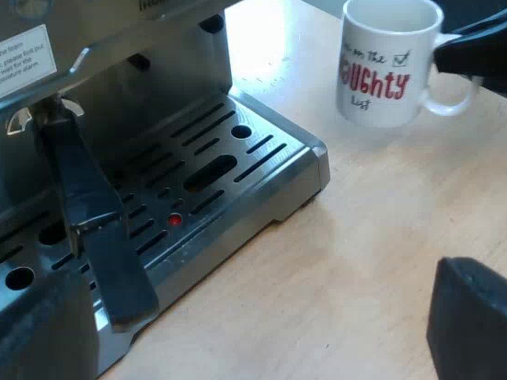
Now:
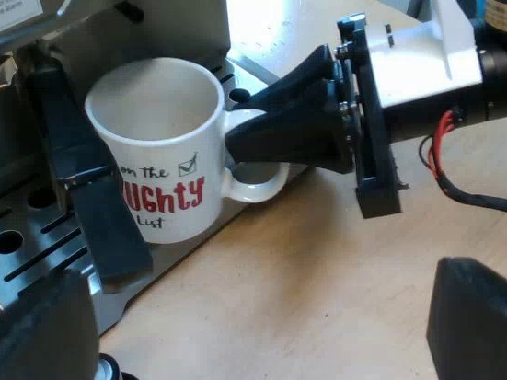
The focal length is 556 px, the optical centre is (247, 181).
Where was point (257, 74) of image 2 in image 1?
[257, 111]
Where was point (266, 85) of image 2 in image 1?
[266, 121]
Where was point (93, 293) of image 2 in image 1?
[100, 327]
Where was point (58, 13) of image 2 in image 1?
[70, 71]
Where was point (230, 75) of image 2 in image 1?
[232, 113]
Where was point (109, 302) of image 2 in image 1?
[116, 335]
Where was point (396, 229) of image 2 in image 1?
[394, 260]
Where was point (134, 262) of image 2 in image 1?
[141, 303]
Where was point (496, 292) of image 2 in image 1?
on the gripper
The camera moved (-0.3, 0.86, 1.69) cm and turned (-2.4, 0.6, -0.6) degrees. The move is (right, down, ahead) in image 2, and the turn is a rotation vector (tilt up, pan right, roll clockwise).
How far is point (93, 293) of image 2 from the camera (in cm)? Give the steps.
Match in image 1: (100, 327)
Lens distortion: small
With the camera's turn undone = (100, 327) rotated by (2.4, -0.6, 0.6) degrees = (94, 301)
Parallax in y = 301 - 293 = 8 px, too small to triangulate
Depth by eye ≈ 35.2 cm
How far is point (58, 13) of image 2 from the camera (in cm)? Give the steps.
Match in image 1: (70, 71)
Lens distortion: small
With the camera's turn undone = (70, 71) rotated by (2.4, -0.6, 0.6) degrees = (63, 44)
Parallax in y = 44 - 13 = 31 px
Pixels from centre = 44 - 181 = -137 px
Depth = (focal length × move down - pixels from centre × move ahead) / parallax = (556 × 0.86 - (-137) × 1.69) / 31 = (478.16 - (-231.53)) / 31 = 709.69 / 31 = 22.9 cm
